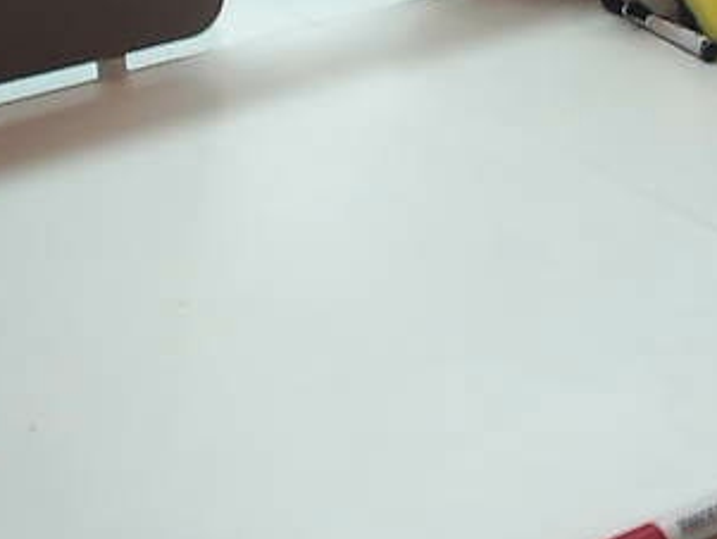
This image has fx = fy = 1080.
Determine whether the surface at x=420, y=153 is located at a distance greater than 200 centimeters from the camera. No
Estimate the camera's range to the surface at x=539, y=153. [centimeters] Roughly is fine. 76 centimeters
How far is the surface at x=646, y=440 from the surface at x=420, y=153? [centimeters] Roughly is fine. 30 centimeters
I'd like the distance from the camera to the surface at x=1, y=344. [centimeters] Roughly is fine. 56 centimeters
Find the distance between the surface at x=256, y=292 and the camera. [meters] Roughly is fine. 0.61 meters
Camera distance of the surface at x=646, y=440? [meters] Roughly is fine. 0.52 meters
